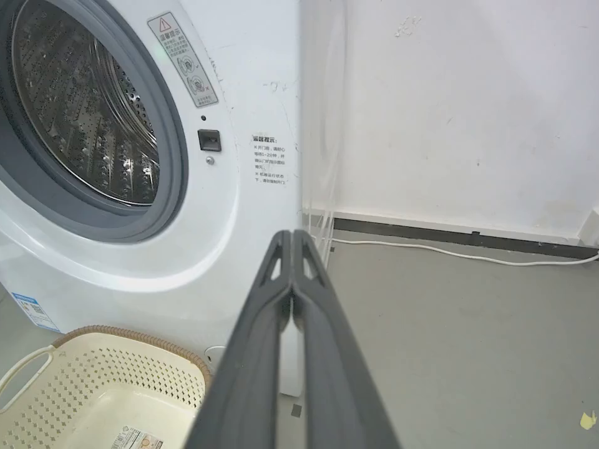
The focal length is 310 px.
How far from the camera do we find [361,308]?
2.395ft

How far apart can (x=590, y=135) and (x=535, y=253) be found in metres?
0.326

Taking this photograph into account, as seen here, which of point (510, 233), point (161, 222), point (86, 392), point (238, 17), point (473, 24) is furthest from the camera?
point (510, 233)

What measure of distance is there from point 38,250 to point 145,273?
196mm

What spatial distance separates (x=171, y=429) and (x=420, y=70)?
863 mm

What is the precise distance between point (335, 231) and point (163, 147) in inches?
27.42

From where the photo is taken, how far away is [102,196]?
50.2 centimetres

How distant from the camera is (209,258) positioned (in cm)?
38.8

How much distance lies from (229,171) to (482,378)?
24.28 inches

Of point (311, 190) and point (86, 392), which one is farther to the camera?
point (86, 392)

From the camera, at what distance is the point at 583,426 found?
0.518 metres

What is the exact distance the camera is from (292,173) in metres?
0.283

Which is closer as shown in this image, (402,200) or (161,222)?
(161,222)

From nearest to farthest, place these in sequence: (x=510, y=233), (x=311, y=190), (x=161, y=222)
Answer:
1. (x=311, y=190)
2. (x=161, y=222)
3. (x=510, y=233)

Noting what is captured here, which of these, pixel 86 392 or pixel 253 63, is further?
pixel 86 392

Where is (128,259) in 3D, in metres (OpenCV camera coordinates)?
(-0.259, 0.052, 0.447)

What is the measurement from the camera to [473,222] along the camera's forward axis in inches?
33.39

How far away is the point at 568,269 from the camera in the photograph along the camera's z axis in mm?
813

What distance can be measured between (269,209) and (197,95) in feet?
0.419

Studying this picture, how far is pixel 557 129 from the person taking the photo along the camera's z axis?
68.7 centimetres

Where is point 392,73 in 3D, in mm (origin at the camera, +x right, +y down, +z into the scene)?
(207, -342, 691)

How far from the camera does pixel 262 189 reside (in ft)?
0.985

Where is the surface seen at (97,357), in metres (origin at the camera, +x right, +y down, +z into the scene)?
(-0.363, 0.238, 0.523)
